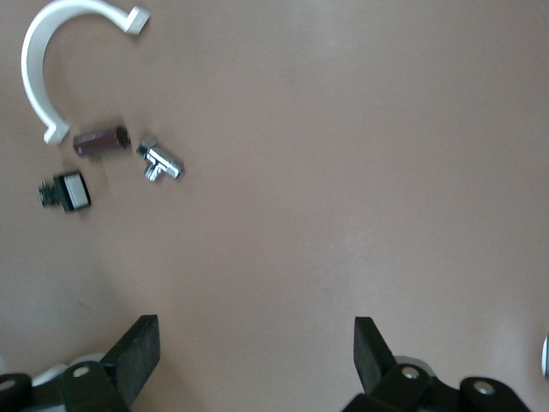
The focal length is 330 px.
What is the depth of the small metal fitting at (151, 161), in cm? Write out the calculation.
Actual size ~ 5.3 cm
Edge pixels: (137, 150), (171, 177)
Size in the image = sqrt((171 - 137)**2 + (177 - 150)**2) = 43 px
Depth = focal length * actual size / size in the image = 330 * 5.3 / 43 = 40.7 cm
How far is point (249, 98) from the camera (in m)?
0.399
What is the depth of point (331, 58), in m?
0.379
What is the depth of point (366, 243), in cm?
42.8
